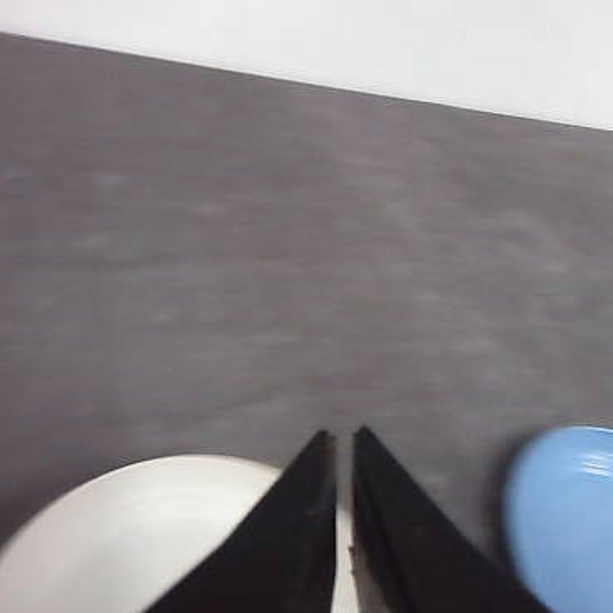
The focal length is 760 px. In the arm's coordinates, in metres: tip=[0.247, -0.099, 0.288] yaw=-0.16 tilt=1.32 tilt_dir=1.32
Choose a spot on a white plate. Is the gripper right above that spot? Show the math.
White plate: at (134, 572)
Spot straight below the gripper: below the image
Gap right in the image ≈ -0.022 m
Gap up in the image ≈ 0.136 m
Image right, in the arm's axes = (cos(yaw), sin(yaw)) = (cos(-0.16), sin(-0.16)) = (0.987, -0.159)
Image up, in the arm's axes = (-sin(yaw), cos(yaw)) = (0.159, 0.987)
Move = gap right × image right + gap up × image up = -0.022 × (0.987, -0.159) + 0.136 × (0.159, 0.987) = (0.000, 0.138) m
Goal = tip + move = (0.247, -0.099) + (0.000, 0.138) = (0.247, 0.039) m
Length of the move = √(0.000² + 0.138²) = 0.138 m
Lined up (within 0.02 m)? 0.138 ≥ 0.02, so no
